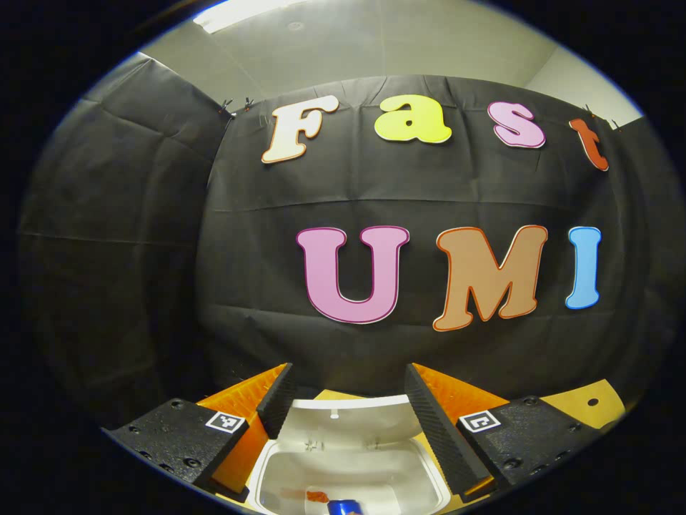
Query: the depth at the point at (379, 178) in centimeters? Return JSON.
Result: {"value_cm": 59.3}
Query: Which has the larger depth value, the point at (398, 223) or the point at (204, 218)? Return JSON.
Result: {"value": "point at (204, 218)"}
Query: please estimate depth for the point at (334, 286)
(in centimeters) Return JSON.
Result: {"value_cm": 64.4}
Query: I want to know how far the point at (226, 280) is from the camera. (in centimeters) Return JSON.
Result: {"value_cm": 71.5}
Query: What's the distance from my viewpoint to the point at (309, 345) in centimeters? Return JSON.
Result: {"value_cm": 67.5}
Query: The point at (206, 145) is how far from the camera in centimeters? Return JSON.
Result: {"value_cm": 64.6}
